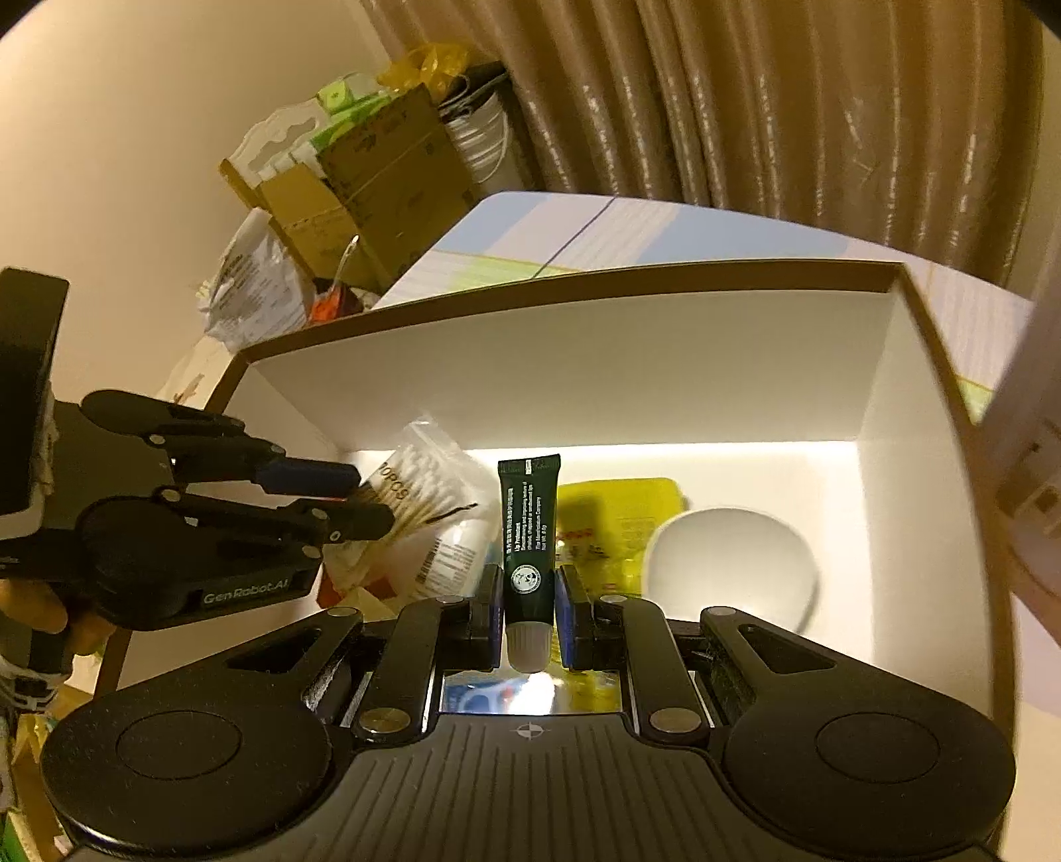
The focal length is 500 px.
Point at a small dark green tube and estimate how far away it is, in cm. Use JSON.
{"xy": [529, 531], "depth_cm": 14.3}
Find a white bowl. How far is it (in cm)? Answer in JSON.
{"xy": [733, 571], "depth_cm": 19.3}
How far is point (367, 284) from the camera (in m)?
1.04
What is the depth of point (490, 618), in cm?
9.5
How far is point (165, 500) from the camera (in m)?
0.14
